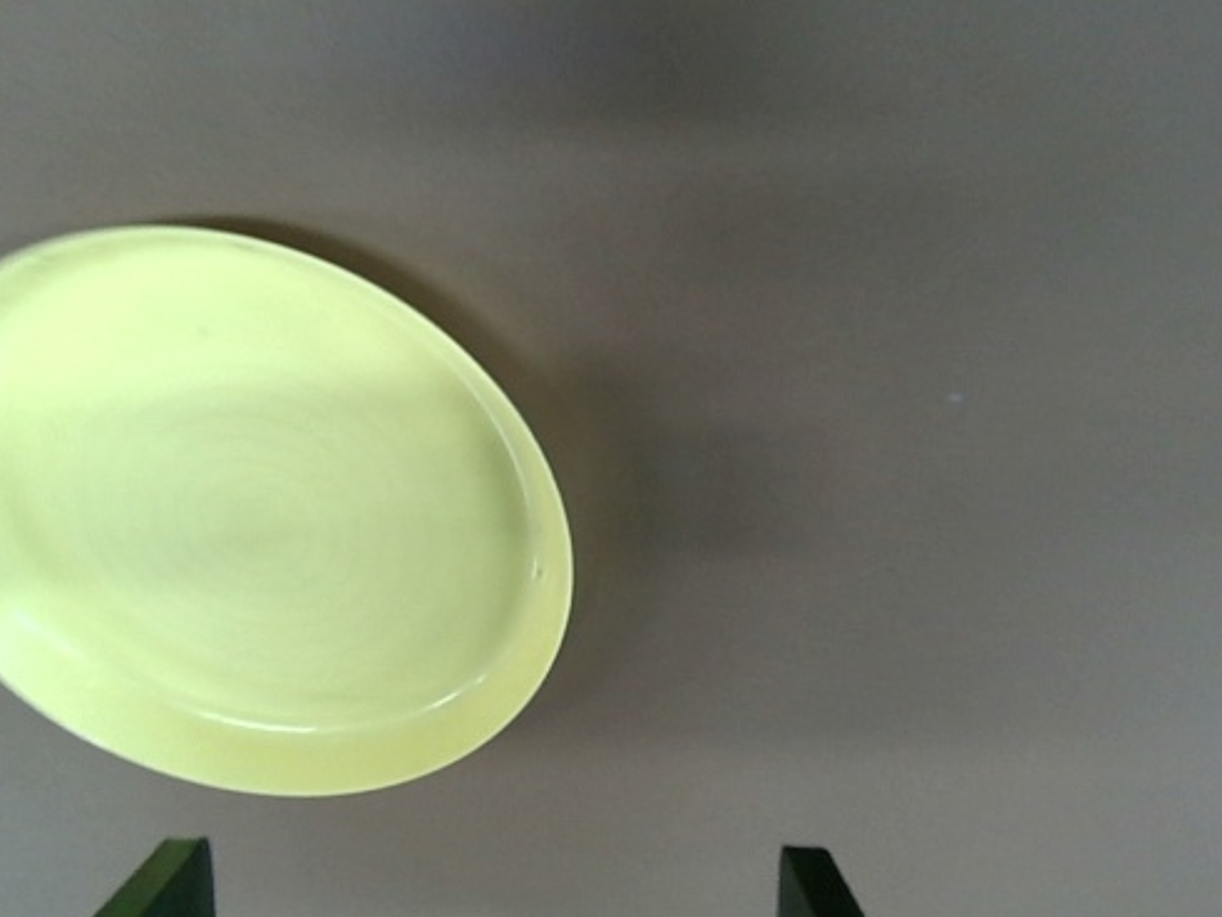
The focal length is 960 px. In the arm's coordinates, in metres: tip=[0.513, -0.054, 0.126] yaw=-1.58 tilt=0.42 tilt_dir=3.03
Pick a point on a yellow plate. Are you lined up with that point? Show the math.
Yellow plate: pixel (209, 498)
Where the gripper would land: (541, 511)
Gap right in the picture ≈ -0.095 m
Gap up in the picture ≈ -0.001 m
Picture right, in the arm's axes = (cos(yaw), sin(yaw)) = (cos(-1.58), sin(-1.58)) = (-0.009, -1.000)
Picture up, in the arm's axes = (-sin(yaw), cos(yaw)) = (1.000, -0.009)
Move = gap right * picture right + gap up * picture up = -0.095 * (-0.009, -1.000) + (-0.001) * (1.000, -0.009) = (0.000, 0.095) m
Goal = tip + move = (0.513, -0.054) + (0.000, 0.095) = (0.513, 0.041) m
Length of the move = sqrt(0.000^2 + 0.095^2) = 0.095 m
Lined up (within 0.02 m)? 0.095 >= 0.02, so no
